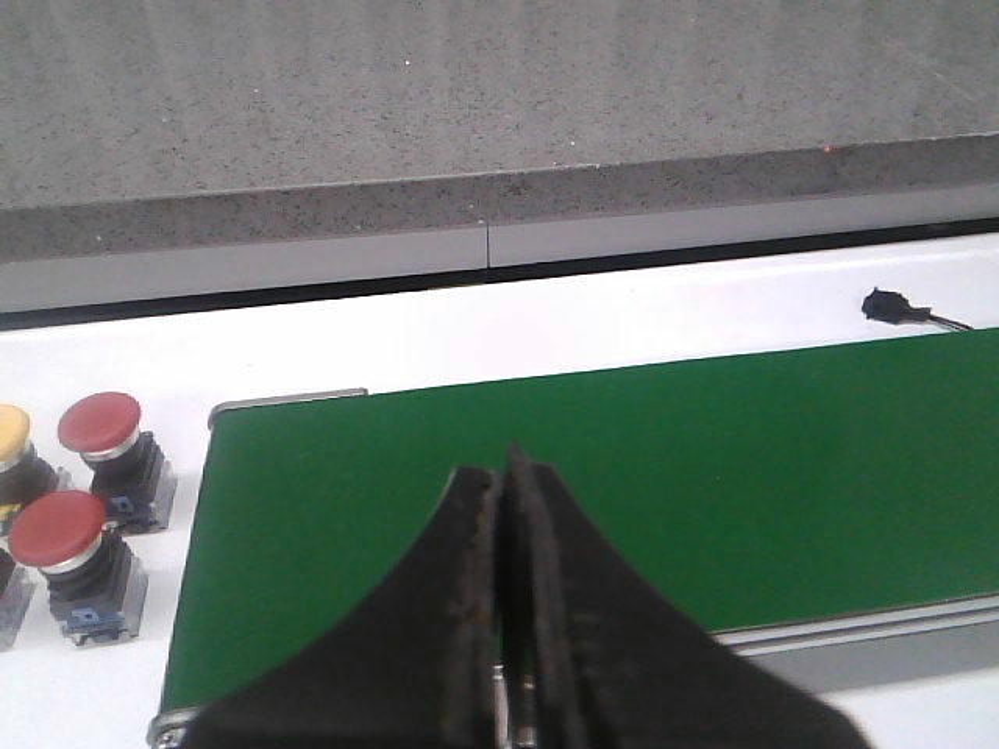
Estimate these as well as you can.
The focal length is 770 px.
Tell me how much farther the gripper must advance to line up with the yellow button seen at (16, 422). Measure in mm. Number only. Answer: 249
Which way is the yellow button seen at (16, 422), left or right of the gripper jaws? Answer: left
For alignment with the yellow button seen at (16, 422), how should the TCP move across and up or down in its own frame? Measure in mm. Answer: left 233 and down 98
